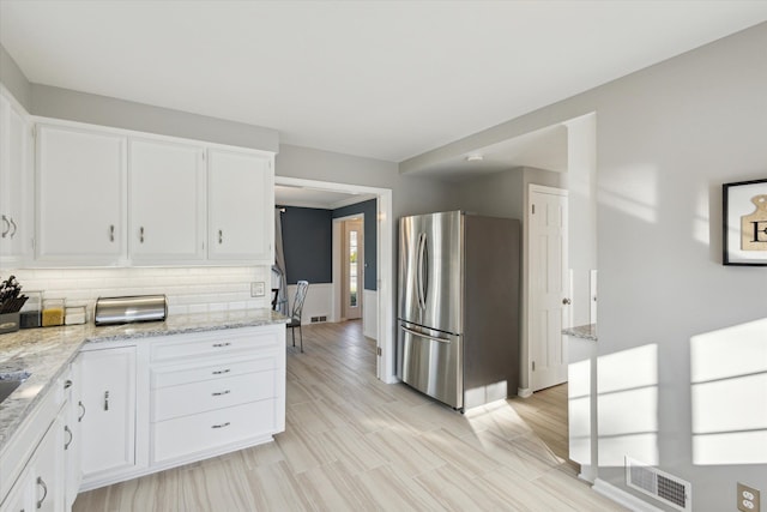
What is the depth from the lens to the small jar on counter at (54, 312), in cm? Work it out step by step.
Edges: (52, 298), (52, 326)
True span across the view ≈ 18.6 cm
Span in the image = 326 - 298 = 28 px
Focal length ≈ 360 px
Depth = focal length · true span / span in the image = 360 · 18.6 / 28 = 239.1 cm
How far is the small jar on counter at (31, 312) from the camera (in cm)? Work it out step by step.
Edges: (32, 291), (29, 328)
True span across the view ≈ 24.2 cm
Span in the image = √((32 - 29)² + (328 - 291)²) = 37 px
Depth = focal length · true span / span in the image = 360 · 24.2 / 37 = 235.5 cm
